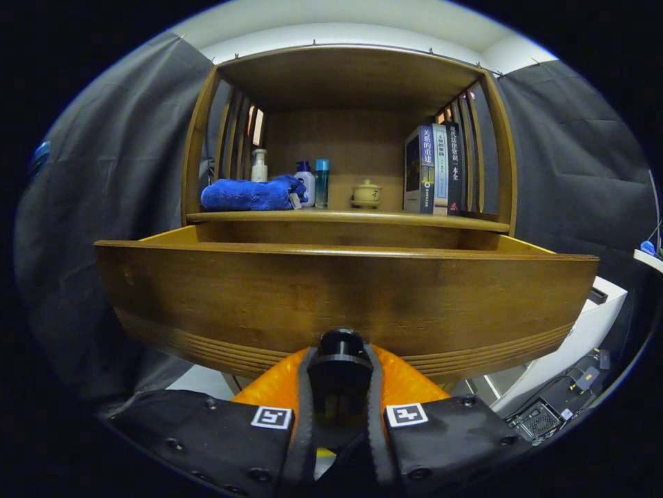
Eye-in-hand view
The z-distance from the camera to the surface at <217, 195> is 320 millimetres.
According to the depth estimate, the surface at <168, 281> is 148 millimetres from the camera.
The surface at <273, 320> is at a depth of 148 millimetres.
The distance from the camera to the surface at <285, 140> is 582 millimetres.
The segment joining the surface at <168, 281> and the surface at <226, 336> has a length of 72 millimetres.
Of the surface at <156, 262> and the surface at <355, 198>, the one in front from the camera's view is the surface at <156, 262>.
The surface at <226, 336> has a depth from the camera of 155 millimetres.
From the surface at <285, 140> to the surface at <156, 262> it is 581 millimetres.
